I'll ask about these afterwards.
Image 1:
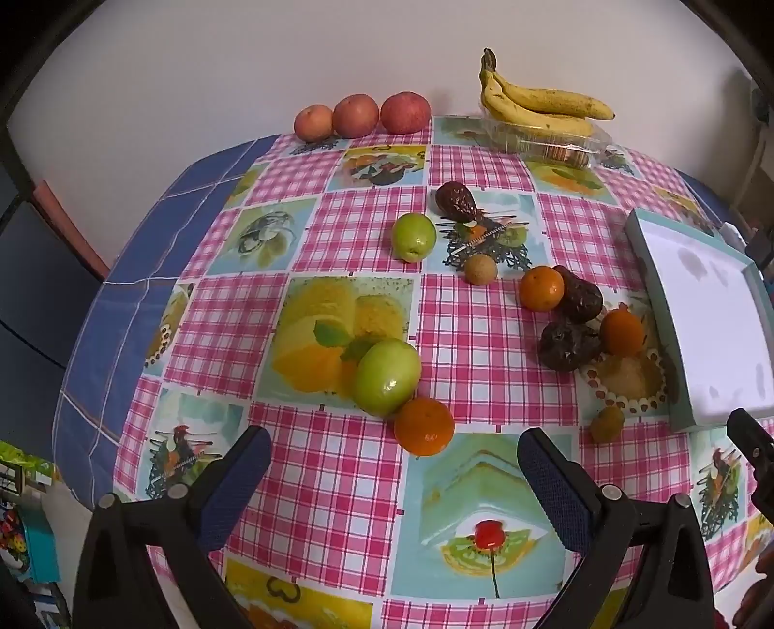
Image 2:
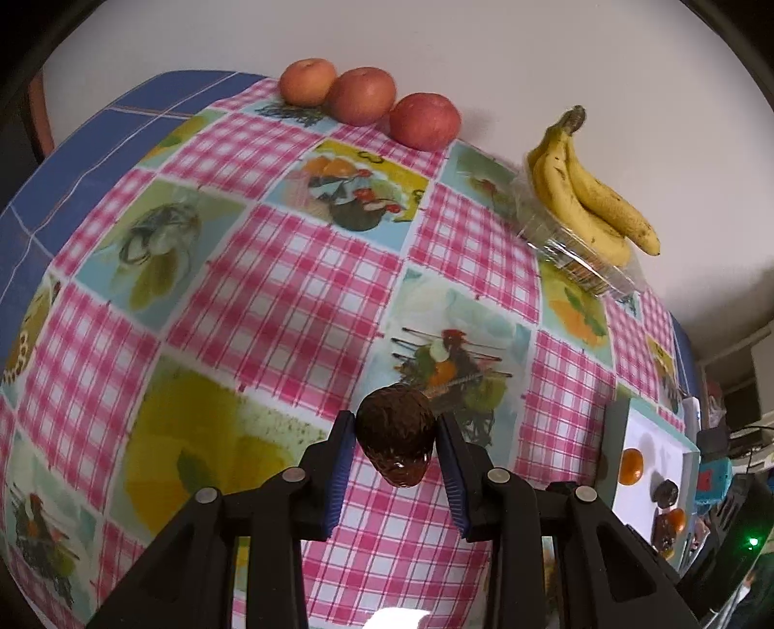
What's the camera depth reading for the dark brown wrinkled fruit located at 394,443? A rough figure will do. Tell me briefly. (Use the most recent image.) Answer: Estimated at 11 centimetres.
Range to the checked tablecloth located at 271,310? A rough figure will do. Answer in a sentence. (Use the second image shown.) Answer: That's 17 centimetres.
